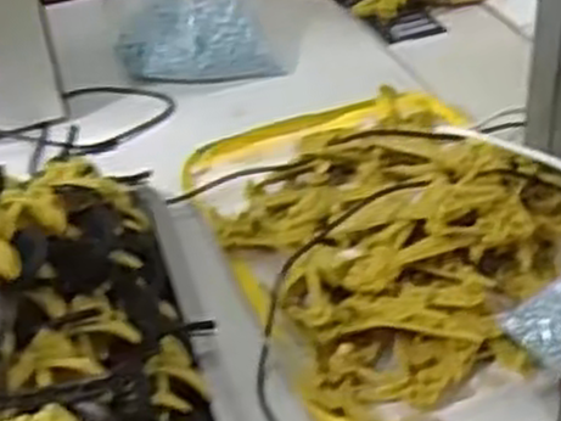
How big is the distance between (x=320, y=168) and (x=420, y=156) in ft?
0.21

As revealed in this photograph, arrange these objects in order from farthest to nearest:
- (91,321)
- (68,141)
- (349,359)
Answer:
1. (68,141)
2. (349,359)
3. (91,321)

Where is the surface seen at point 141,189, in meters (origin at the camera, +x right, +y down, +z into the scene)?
(-0.086, -0.014, 0.612)

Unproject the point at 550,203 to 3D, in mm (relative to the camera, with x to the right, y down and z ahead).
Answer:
(166, -4, 578)

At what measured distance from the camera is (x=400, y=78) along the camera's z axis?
2.376 feet

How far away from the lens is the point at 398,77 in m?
0.72

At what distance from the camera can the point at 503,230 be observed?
0.51 meters

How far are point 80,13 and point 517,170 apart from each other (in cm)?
36.8

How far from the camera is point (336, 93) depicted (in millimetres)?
711

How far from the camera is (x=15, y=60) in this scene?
0.68m

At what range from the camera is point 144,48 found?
2.443 feet

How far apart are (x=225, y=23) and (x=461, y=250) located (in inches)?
12.16

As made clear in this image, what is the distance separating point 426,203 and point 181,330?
5.78 inches

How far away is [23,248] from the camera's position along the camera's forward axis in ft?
1.46

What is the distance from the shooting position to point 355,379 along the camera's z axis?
49.0 centimetres

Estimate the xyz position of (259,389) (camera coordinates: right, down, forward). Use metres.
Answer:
(-0.010, 0.093, 0.507)

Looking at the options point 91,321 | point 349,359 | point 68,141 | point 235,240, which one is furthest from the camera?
point 68,141

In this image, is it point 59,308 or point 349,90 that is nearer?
point 59,308

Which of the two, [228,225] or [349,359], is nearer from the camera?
[349,359]

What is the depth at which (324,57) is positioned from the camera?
0.75 m

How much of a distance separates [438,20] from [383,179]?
27.7 cm

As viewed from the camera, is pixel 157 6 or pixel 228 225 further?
pixel 157 6

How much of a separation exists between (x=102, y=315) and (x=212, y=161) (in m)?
0.23
